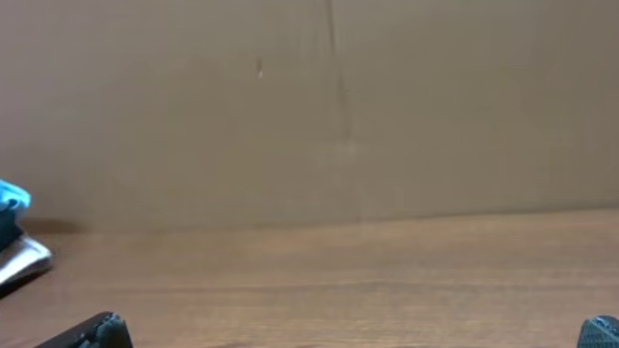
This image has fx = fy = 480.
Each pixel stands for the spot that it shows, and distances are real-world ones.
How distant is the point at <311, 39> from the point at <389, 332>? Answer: Roughly 35.0 cm
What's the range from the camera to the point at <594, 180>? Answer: Roughly 56.9 cm
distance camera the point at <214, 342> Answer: Roughly 47.0 cm
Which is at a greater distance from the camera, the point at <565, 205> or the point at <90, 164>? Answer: The point at <90, 164>
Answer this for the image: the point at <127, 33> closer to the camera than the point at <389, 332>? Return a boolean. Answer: False
